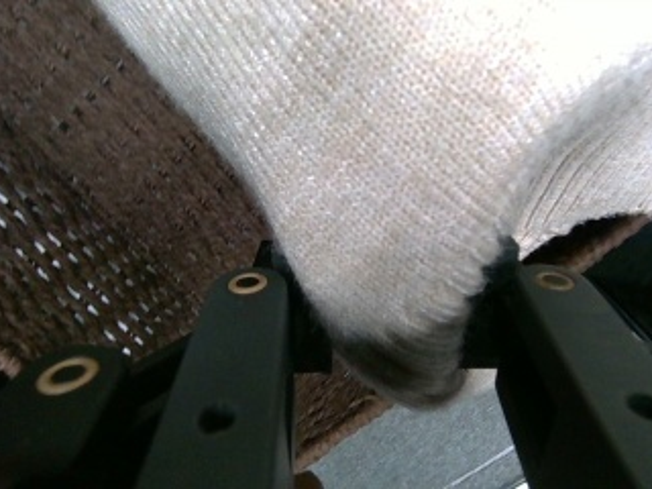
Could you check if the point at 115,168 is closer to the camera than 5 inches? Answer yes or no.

No.

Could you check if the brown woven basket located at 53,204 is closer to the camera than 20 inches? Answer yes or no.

Yes.

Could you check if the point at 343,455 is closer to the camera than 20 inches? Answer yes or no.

No.

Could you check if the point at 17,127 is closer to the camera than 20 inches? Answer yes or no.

Yes.

